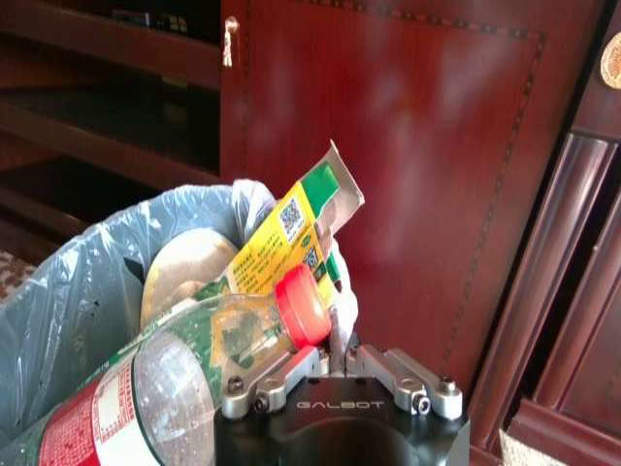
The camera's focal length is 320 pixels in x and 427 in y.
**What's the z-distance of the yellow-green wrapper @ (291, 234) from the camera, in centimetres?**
Maybe 21.5 centimetres.

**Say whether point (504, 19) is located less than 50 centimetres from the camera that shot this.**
yes

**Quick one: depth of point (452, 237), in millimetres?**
I'd estimate 427 millimetres.

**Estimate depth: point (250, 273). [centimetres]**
Roughly 23.0 centimetres from the viewpoint.

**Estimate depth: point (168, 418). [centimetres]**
Maybe 14.1 centimetres.

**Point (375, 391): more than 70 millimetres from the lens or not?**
yes

